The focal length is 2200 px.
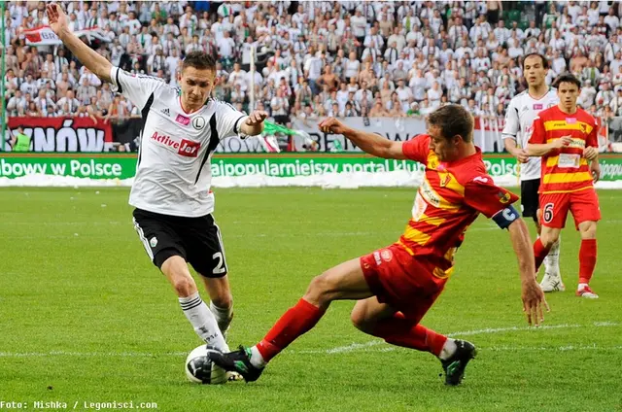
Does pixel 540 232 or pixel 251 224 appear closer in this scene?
pixel 540 232

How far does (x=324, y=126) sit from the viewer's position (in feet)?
44.2

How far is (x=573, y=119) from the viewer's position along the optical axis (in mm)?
23391

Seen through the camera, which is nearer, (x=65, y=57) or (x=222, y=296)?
(x=222, y=296)

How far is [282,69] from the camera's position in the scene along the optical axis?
7300 centimetres

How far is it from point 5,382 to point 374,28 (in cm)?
6289

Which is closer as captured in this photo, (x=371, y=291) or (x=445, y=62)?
(x=371, y=291)

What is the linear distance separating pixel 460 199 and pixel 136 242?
68.1 ft

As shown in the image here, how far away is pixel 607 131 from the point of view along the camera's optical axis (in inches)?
2462

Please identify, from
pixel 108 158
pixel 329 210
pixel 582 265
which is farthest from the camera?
pixel 108 158

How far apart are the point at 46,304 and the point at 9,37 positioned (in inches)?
2162

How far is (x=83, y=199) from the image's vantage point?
5172cm

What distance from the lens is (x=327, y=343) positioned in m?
17.0

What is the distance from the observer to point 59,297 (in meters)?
21.9

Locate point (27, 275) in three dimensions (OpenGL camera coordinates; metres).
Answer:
(-3.27, -0.80, -25.39)

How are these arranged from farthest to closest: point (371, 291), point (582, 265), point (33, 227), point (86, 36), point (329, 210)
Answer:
point (86, 36) > point (329, 210) > point (33, 227) > point (582, 265) > point (371, 291)

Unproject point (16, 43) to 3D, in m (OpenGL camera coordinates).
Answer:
(-9.88, 5.45, -73.75)

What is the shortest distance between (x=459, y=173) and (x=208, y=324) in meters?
2.16

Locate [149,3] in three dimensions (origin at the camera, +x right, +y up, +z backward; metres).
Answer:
(-5.66, 7.09, -77.06)

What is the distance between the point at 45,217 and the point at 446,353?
92.7 ft

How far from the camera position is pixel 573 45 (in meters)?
73.7

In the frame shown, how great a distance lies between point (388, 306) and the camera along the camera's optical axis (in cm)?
1384

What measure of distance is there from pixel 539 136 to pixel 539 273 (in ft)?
14.2
